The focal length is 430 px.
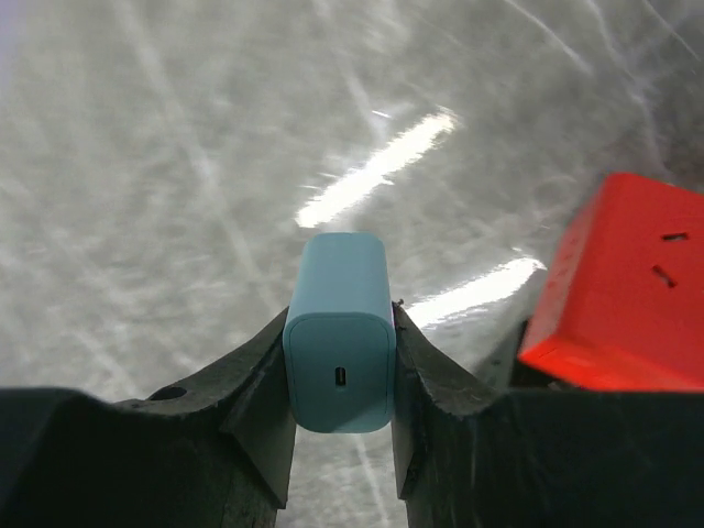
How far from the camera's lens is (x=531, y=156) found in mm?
183

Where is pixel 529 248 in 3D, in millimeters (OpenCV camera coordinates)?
(79, -6, 201)

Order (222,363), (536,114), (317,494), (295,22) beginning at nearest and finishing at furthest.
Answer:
(222,363) < (536,114) < (295,22) < (317,494)

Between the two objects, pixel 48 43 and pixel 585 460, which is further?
pixel 48 43

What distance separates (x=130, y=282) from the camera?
35.0 centimetres

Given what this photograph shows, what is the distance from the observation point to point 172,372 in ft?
1.262

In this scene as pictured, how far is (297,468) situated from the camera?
36.7cm

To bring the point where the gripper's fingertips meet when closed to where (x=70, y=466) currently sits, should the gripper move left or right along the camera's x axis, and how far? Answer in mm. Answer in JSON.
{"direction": "left", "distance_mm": 21}

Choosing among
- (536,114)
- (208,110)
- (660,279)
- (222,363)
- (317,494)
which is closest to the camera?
(222,363)

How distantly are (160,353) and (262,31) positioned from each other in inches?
11.30

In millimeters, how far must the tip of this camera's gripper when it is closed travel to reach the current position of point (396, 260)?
90

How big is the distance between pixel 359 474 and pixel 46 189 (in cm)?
33.5

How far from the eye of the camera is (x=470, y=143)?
0.191m

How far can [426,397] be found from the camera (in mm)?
73

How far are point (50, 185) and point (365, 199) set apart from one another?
274 mm

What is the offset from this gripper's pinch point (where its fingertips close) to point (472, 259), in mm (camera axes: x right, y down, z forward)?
(61, -20, 66)

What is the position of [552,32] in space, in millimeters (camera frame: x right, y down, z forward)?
(72, -86, 161)

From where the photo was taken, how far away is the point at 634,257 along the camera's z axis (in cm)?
12.7

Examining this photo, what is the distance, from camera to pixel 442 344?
0.246 m

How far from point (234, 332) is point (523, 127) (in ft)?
0.788

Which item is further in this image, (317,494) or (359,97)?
(317,494)

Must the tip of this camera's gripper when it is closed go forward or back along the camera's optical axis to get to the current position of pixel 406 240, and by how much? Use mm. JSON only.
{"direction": "forward", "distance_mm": 77}

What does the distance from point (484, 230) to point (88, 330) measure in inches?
15.54

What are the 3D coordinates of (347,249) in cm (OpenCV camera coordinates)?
(-0.4, -0.4, 12.9)

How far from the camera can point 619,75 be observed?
15.8 centimetres

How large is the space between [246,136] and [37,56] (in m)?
0.168

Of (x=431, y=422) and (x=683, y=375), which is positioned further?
(x=683, y=375)
